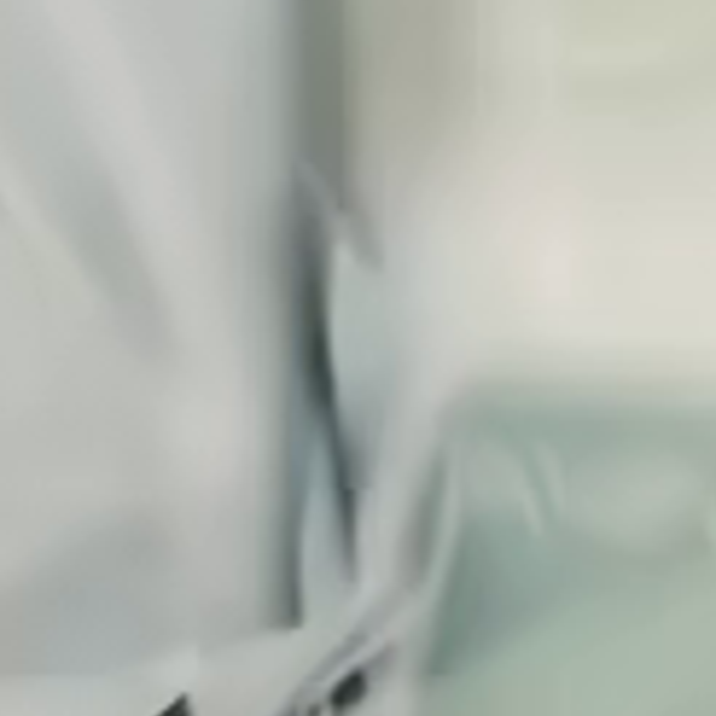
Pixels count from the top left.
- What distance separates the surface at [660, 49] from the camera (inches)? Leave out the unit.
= 9.2
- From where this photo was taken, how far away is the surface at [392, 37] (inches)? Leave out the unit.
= 10.0
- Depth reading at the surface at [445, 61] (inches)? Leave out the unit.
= 9.9
